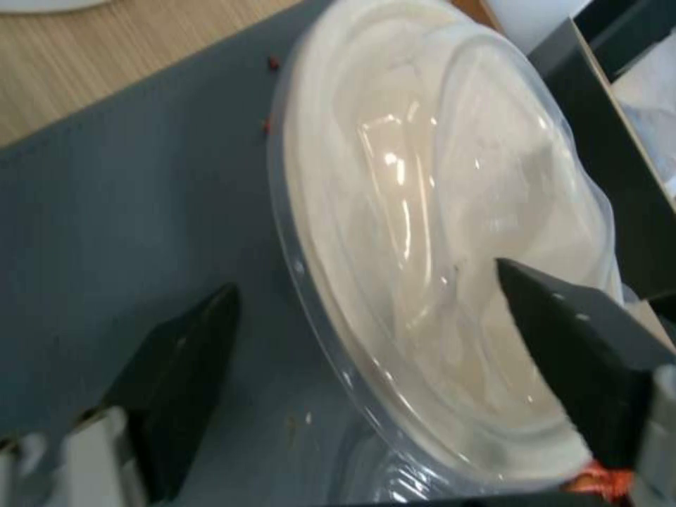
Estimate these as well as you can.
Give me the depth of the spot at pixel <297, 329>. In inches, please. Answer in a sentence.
The spot at pixel <297, 329> lies at roughly 5.6 inches from the camera.

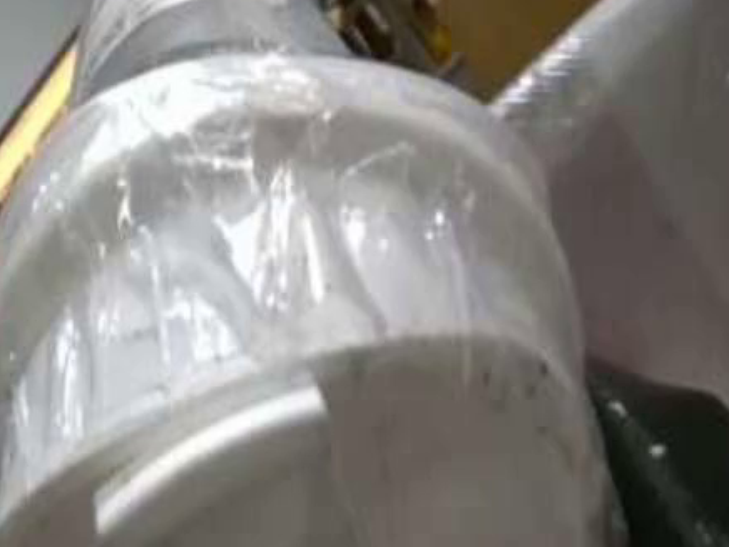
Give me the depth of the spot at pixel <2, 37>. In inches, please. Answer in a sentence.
The spot at pixel <2, 37> lies at roughly 145.3 inches from the camera.

